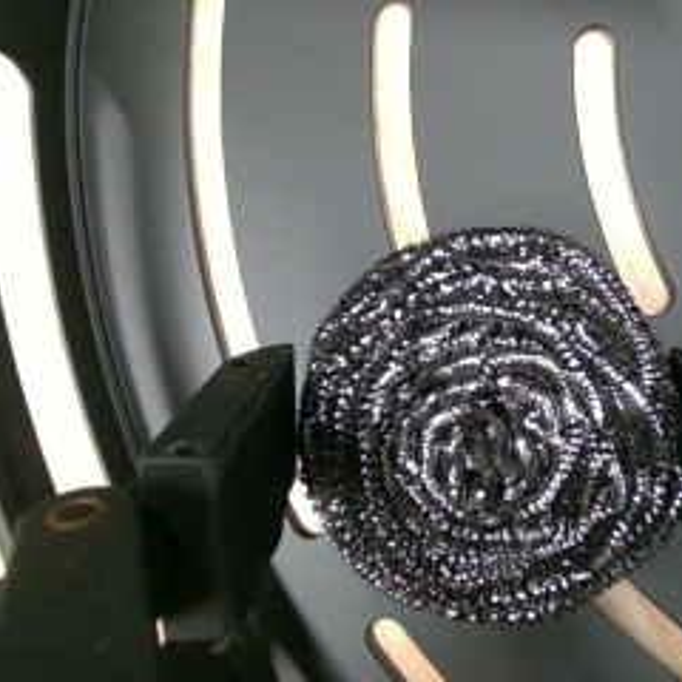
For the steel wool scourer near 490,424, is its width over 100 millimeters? Nope
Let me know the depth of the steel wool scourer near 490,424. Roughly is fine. 0.07 meters
